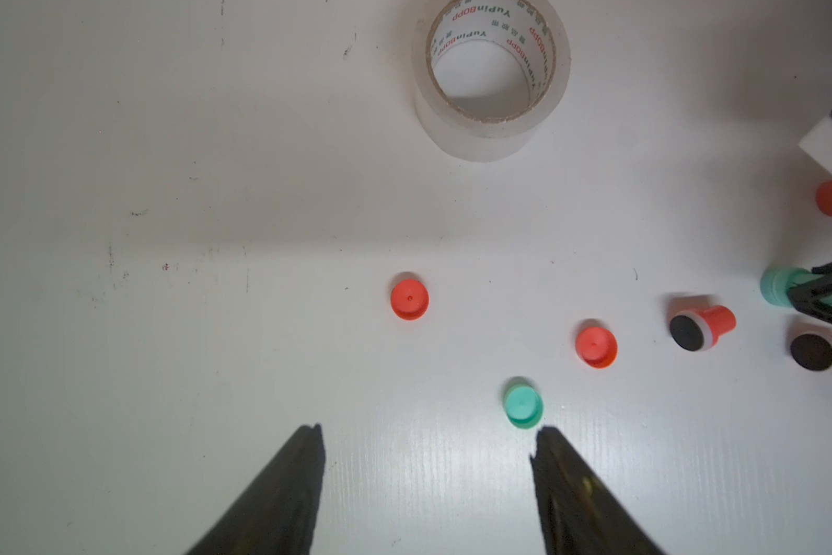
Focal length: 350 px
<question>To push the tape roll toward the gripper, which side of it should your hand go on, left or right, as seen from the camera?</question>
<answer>right</answer>
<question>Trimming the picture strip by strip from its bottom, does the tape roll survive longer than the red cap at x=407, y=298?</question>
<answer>yes</answer>
